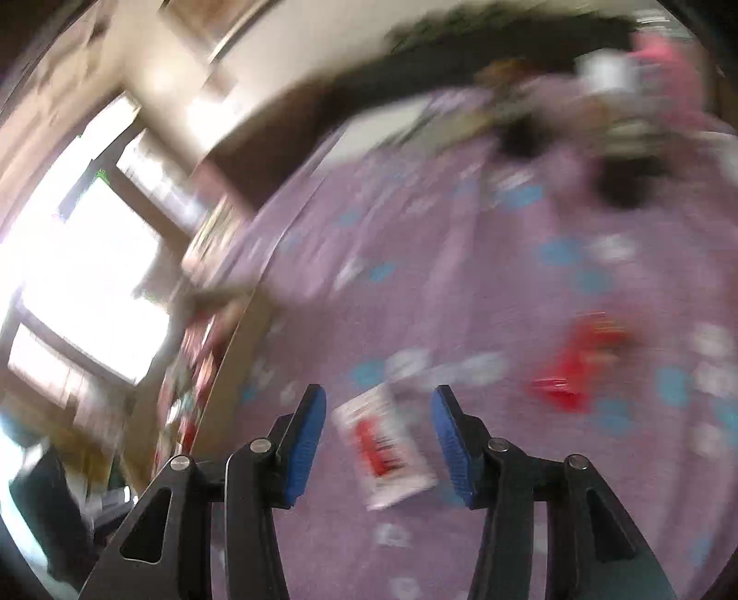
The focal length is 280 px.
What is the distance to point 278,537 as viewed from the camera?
0.158m

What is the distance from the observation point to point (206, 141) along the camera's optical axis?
86.05 inches

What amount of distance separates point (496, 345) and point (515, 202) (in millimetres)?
132

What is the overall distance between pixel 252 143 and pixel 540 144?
1.374 metres

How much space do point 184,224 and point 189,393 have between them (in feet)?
10.419

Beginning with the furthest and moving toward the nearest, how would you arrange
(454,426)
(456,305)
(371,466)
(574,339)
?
(456,305)
(371,466)
(574,339)
(454,426)

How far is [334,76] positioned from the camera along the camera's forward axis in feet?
3.868

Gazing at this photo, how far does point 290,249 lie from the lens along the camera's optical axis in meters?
0.348

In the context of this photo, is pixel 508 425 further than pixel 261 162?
No

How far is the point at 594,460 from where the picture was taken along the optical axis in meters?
0.103

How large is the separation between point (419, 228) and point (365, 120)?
16.90 inches

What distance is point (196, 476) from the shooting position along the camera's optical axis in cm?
6.1

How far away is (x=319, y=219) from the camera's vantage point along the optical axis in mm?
353

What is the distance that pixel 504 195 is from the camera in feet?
0.723

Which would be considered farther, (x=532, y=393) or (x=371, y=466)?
(x=371, y=466)

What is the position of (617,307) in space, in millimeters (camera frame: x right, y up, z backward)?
(153, 7, -132)

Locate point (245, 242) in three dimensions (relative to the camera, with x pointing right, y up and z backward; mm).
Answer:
(-224, 129, -437)

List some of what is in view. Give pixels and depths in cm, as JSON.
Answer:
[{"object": "red snack", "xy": [576, 364], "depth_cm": 13.2}, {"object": "tray", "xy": [221, 332], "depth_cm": 30.0}, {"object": "white packet", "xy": [383, 443], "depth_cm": 16.9}]
